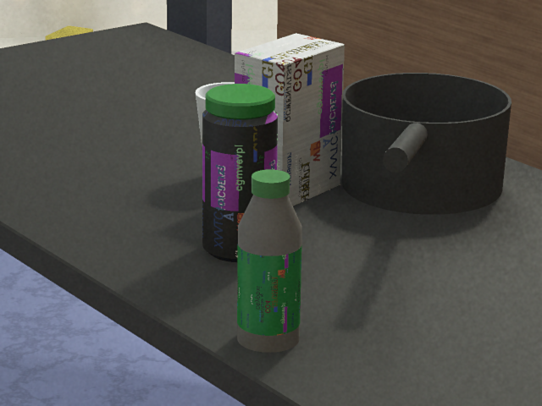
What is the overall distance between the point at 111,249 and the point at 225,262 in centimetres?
11.0

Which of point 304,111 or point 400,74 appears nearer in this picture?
point 304,111

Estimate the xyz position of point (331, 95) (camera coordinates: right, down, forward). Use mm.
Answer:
(60, -107, 1547)

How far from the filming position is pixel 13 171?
1624 millimetres

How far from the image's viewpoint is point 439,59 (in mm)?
2095

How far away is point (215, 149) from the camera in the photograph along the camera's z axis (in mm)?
1373

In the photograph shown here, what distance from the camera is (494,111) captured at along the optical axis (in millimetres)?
1609

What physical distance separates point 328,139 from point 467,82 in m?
0.18

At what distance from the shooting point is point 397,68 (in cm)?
216.6

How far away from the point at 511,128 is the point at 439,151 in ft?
1.76

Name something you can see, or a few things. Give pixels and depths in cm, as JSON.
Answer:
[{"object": "bottle", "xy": [269, 266], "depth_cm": 121.8}, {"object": "pot", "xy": [445, 152], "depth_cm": 150.3}]

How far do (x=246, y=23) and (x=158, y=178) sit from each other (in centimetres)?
196.9

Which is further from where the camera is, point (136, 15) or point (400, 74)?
point (136, 15)

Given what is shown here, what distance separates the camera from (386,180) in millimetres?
1526

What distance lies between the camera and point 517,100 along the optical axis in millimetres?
1997

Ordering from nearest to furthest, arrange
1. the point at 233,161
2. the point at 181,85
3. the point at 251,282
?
the point at 251,282, the point at 233,161, the point at 181,85

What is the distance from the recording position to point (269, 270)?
1.22 metres

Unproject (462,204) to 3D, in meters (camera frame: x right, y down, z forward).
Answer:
(0.189, 0.001, 1.531)
